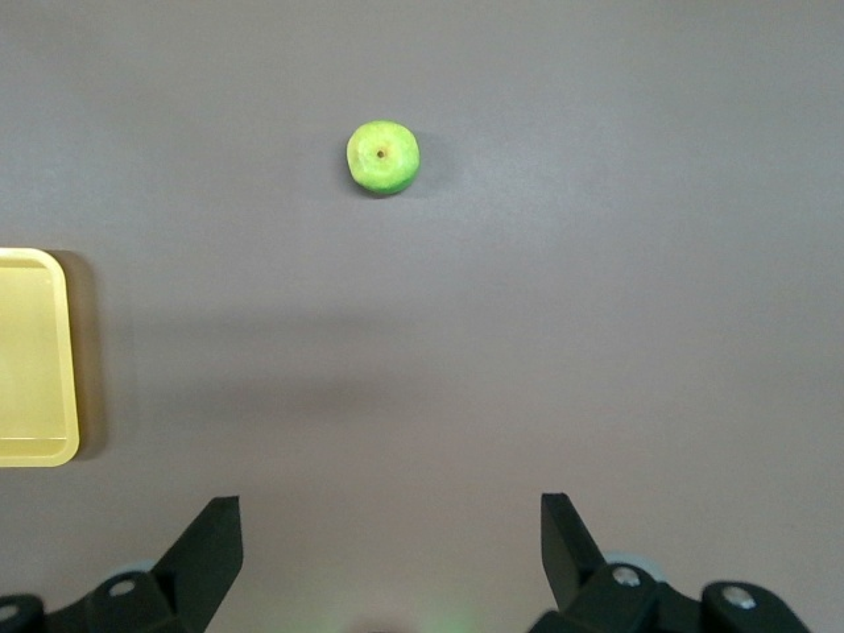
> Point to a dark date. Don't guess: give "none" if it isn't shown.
none
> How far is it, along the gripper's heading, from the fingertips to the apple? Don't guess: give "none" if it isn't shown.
The along-axis distance from the fingertips to the apple works out to 41 centimeters.
